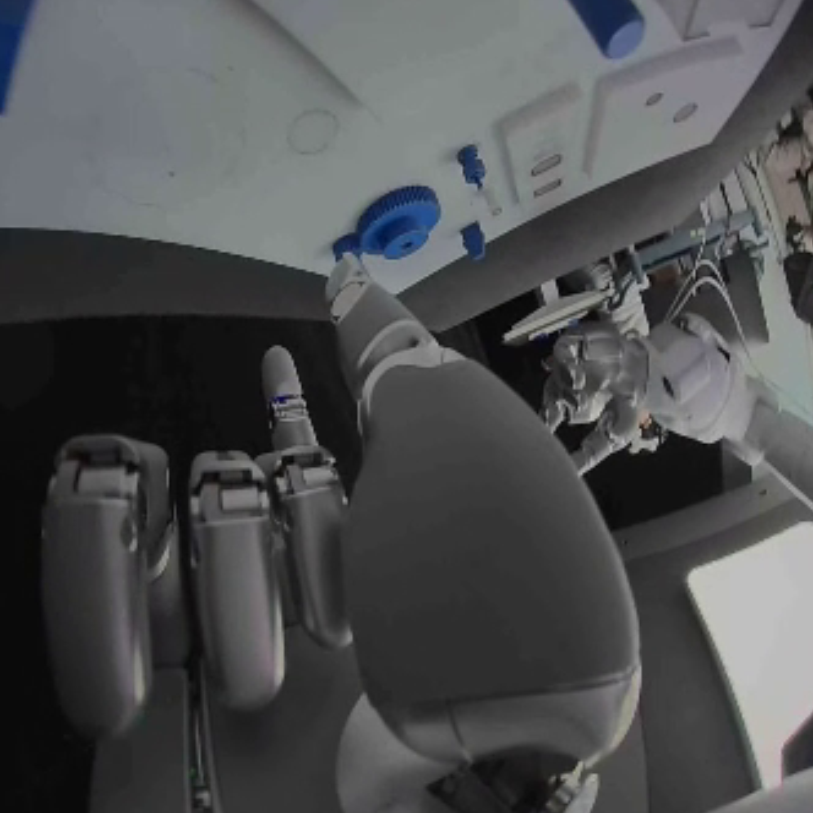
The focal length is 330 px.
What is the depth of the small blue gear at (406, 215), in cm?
21.0
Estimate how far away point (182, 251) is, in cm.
16.5
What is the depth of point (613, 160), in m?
0.19
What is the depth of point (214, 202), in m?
0.14
